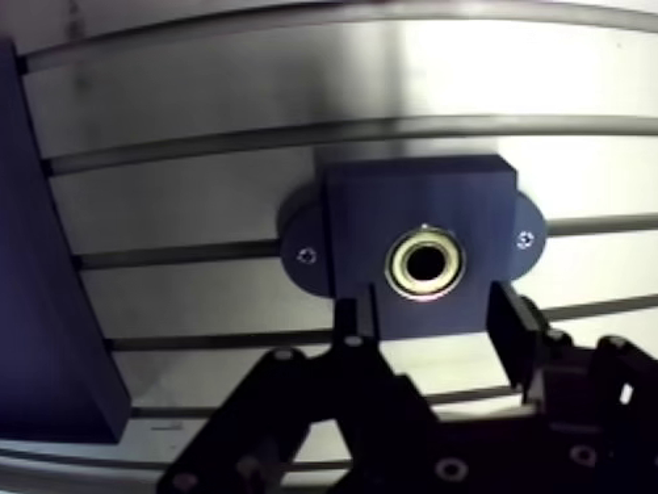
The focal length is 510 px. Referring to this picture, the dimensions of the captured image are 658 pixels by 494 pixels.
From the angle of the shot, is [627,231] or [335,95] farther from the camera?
[627,231]

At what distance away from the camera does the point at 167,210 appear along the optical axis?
21.6cm

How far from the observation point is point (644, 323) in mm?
248

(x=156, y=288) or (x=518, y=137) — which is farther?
(x=156, y=288)

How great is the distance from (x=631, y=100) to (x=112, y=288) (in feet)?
0.865

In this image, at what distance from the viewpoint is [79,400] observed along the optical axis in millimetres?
257

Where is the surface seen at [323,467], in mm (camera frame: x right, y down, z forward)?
(-4, 137, 294)

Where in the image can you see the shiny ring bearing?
[402,260]

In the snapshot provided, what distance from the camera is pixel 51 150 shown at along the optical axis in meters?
0.202

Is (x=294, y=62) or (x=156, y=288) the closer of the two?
(x=294, y=62)

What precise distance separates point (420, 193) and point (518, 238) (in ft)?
0.188

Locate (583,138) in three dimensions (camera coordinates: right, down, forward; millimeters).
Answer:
(114, -49, 202)

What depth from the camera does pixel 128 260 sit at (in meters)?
0.233

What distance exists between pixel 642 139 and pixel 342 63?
0.476 ft

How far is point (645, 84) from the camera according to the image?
19.0 centimetres

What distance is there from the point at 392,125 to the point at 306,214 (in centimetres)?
5.2

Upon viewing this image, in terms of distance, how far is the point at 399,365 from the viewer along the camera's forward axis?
0.255m

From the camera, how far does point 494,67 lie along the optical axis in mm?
189
